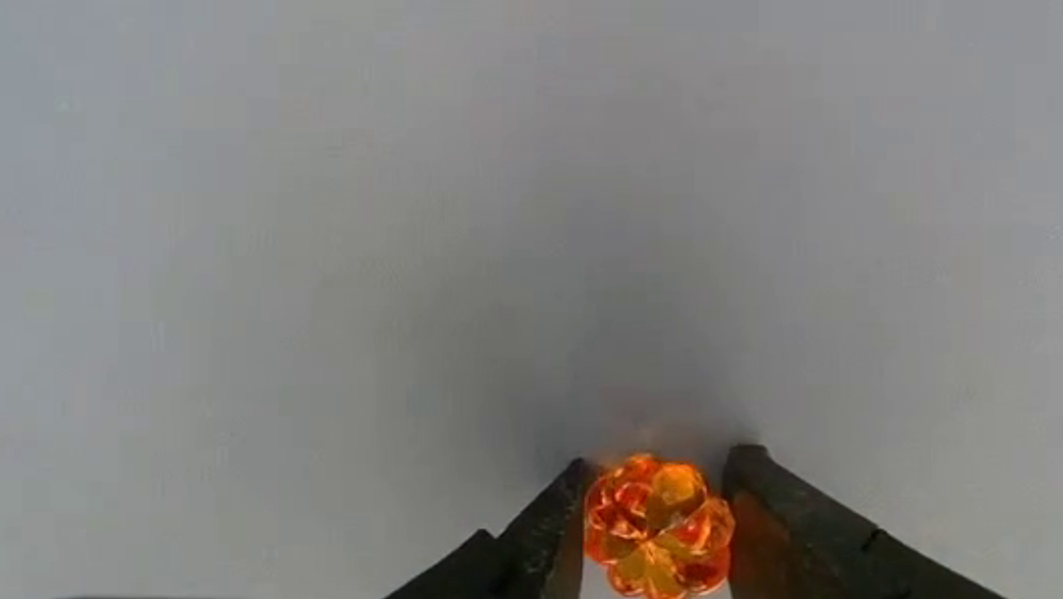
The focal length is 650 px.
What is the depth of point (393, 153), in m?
0.09
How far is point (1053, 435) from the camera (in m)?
0.11
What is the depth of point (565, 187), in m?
0.09
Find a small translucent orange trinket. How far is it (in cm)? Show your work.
Pixel: (657, 523)
Edges: (640, 594), (676, 463)
Apparent span = sqrt((676 - 640)**2 + (594 - 463)**2) = 136 px
Physical span ~ 2.1 cm
Distance from the camera = focal length * physical span / apparent span = 650 * 2.1 / 136 = 10.0 cm
